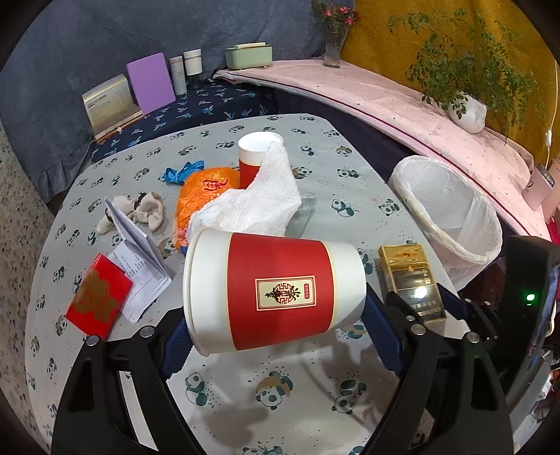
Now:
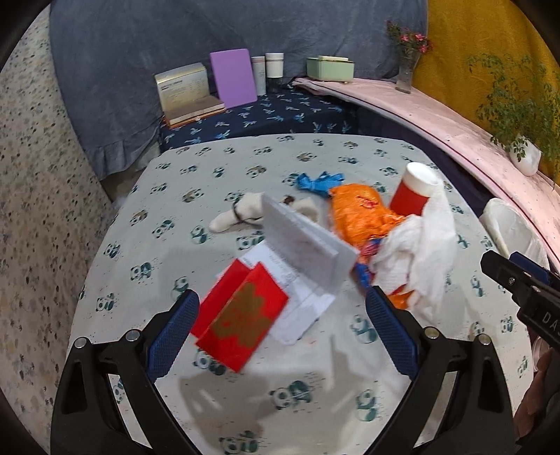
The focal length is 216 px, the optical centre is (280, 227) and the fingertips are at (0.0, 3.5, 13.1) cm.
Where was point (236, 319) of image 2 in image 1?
[89, 299]
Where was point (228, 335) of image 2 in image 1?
[85, 311]
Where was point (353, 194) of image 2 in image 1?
[200, 179]
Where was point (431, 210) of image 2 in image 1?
[263, 180]
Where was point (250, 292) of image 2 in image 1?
[95, 277]
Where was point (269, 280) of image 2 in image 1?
[112, 267]
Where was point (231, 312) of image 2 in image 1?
[84, 293]
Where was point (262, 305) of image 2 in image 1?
[107, 287]
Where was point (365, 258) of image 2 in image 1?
[185, 240]
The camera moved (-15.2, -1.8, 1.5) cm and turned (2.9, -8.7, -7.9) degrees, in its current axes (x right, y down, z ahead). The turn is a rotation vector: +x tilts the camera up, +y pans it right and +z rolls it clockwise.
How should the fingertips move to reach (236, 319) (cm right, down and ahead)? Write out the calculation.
Match in image 1: (89, 299)
Lens distortion: too large to triangulate
Depth ≈ 16.2 cm
Right of the camera ≈ -3.6 cm
Down from the camera ≈ 7.5 cm
Offset = (right, down, depth) - fingertips = (-3.6, 7.5, 16.2) - (0.0, 3.5, 13.1) = (-3.6, 4.0, 3.1) cm
Between the fingers? no
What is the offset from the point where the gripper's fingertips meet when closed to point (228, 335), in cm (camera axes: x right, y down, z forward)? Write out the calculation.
Match in image 1: (85, 311)
Lens distortion: too large to triangulate
Depth ≈ 15.5 cm
Right of the camera ≈ -4.2 cm
Down from the camera ≈ 8.7 cm
Offset = (right, down, depth) - fingertips = (-4.2, 8.7, 15.5) - (0.0, 3.5, 13.1) = (-4.2, 5.2, 2.4) cm
Between the fingers? no
